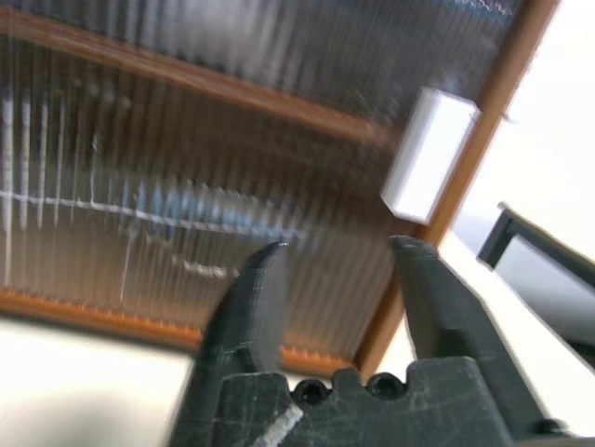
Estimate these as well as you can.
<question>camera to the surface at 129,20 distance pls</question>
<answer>The camera is separated from the surface at 129,20 by 168mm.</answer>
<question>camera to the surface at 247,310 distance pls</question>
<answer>The camera is separated from the surface at 247,310 by 77mm.</answer>
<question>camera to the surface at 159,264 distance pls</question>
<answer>The camera is separated from the surface at 159,264 by 217mm.</answer>
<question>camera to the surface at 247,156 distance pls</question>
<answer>The camera is separated from the surface at 247,156 by 196mm.</answer>
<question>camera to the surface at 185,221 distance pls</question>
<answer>The camera is separated from the surface at 185,221 by 207mm.</answer>
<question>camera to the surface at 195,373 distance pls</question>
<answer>The camera is separated from the surface at 195,373 by 65mm.</answer>
